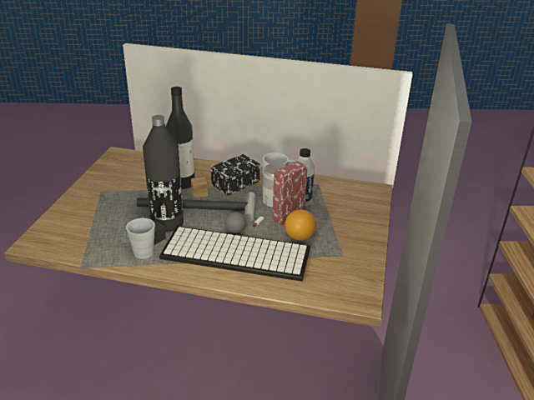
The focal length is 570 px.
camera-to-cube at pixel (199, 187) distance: 1.63 metres
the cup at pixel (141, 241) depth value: 1.37 metres
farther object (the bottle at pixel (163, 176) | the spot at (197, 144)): The spot at (197, 144)
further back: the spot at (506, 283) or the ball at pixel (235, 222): The spot at (506, 283)
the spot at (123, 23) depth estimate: 3.68 metres
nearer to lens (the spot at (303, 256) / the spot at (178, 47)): The spot at (303, 256)
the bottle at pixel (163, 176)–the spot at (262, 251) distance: 0.31 metres
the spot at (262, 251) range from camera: 1.41 metres
